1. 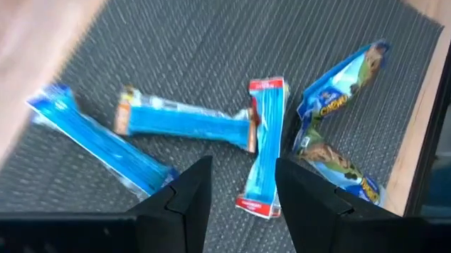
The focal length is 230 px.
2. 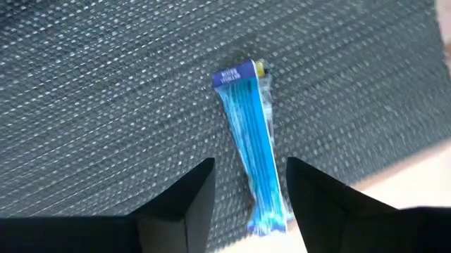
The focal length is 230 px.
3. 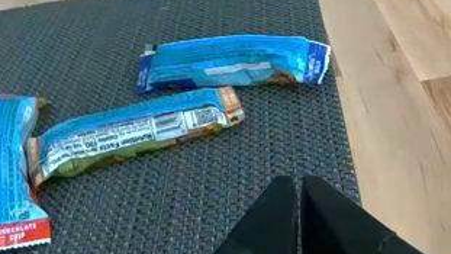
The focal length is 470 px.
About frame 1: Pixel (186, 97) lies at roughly 24 cm from the camera.
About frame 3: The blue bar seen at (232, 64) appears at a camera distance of 30 cm.
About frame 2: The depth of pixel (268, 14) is 17 cm.
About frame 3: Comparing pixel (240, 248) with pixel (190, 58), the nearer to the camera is pixel (240, 248).
